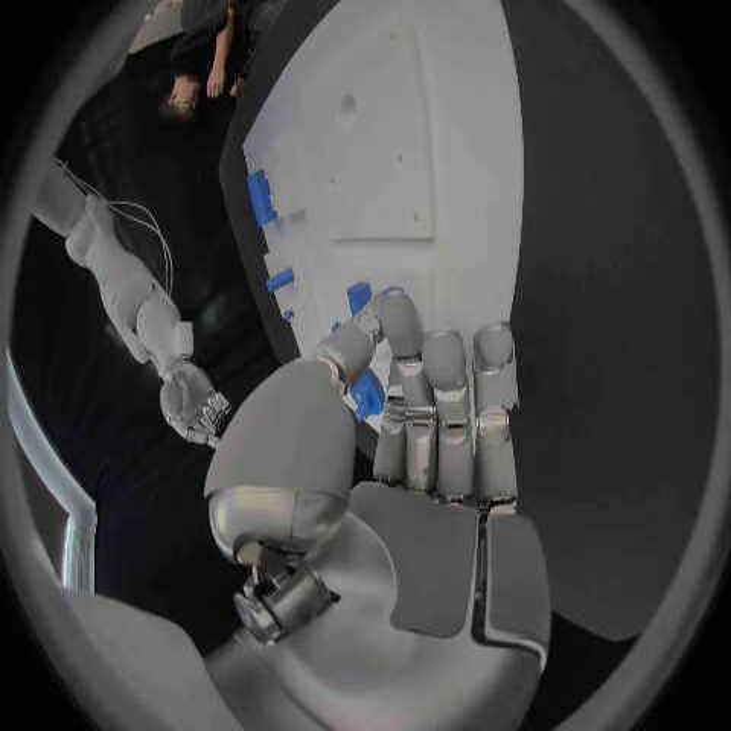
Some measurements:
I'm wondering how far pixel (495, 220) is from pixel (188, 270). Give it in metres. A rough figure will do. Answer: approx 0.98 m
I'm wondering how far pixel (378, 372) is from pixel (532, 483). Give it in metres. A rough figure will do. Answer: approx 0.18 m
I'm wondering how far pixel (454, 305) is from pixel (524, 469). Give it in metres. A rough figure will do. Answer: approx 0.13 m
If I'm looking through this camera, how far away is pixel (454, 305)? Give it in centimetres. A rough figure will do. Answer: I'd say 13 cm.
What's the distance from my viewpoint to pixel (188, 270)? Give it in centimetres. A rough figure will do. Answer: It's about 61 cm away.
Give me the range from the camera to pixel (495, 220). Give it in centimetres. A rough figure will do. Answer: Close to 9 cm.
